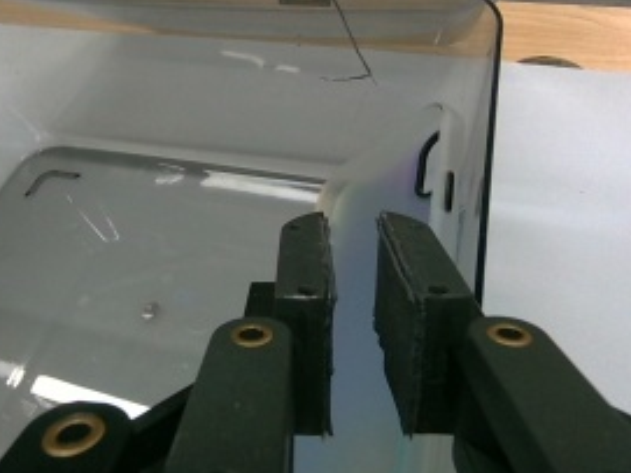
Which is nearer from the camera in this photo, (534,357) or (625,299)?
(534,357)

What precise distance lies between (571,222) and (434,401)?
0.168 meters

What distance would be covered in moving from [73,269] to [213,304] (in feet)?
0.228

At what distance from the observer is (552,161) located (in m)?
0.236

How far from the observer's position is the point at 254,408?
5.7 centimetres

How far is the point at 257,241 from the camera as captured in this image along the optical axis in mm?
225

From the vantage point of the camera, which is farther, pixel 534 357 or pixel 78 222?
pixel 78 222

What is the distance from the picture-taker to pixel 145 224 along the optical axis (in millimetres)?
236

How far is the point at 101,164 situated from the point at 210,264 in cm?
9.3

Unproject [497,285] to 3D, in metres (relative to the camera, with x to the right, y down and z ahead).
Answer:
(0.072, 0.019, 0.202)

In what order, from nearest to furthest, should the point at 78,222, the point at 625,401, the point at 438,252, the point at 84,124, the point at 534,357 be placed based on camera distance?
the point at 534,357, the point at 438,252, the point at 625,401, the point at 78,222, the point at 84,124

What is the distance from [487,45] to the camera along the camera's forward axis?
14.4cm

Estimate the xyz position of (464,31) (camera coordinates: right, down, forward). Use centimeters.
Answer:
(4.6, -6.3, 15.5)

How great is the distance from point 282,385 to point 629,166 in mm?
230

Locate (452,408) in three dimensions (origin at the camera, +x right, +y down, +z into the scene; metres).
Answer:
(0.021, 0.026, 0.077)

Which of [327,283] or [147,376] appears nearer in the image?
[327,283]

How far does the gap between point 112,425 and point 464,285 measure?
53 mm

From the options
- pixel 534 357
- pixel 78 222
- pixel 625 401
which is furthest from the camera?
pixel 78 222

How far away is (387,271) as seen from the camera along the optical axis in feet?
0.297

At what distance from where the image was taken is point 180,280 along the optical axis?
217mm

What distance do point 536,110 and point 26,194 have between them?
0.263m

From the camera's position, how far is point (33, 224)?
241 millimetres

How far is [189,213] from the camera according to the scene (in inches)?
9.35
